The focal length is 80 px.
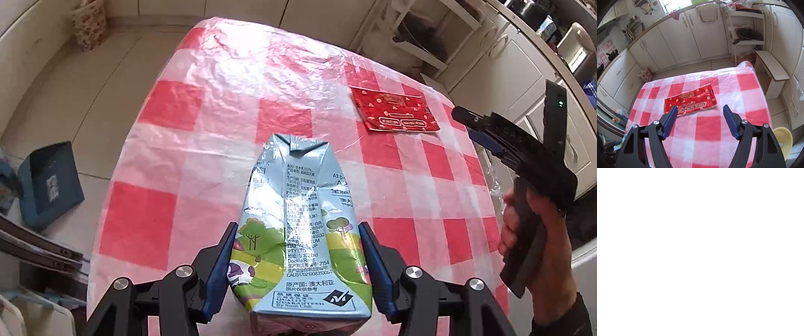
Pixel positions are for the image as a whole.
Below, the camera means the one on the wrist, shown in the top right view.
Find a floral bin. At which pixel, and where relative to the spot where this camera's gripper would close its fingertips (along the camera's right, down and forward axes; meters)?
(645, 76), offset (-0.898, -0.201, 0.942)

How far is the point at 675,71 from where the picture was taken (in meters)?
1.136

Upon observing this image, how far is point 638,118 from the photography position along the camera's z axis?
0.213 metres

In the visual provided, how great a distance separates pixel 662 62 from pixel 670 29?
0.533 metres

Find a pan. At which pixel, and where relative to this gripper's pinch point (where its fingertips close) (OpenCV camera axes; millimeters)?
(748,34), offset (465, -534, 411)

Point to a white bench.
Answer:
(771, 67)

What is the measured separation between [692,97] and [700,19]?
0.827 meters

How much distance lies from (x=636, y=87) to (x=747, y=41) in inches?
64.61

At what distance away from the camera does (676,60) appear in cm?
106.4

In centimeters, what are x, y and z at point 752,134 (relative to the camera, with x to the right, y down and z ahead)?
(4.8, 4.5, 5.2)

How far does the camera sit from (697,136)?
14.4cm

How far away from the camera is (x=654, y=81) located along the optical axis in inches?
12.85

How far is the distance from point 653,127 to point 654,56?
1234 millimetres

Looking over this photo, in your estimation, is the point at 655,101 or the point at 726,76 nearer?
the point at 726,76

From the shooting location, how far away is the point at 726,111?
10.0cm

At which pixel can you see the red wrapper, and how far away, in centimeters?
[690,101], 20.6 centimeters

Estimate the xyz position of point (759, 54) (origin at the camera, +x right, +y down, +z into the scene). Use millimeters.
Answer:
(508, -280, 501)

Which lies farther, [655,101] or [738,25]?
[738,25]

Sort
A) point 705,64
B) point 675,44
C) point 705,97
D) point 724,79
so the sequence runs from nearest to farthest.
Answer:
point 705,97, point 724,79, point 675,44, point 705,64

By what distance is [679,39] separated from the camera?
0.804m

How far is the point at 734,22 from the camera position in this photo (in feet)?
1.849
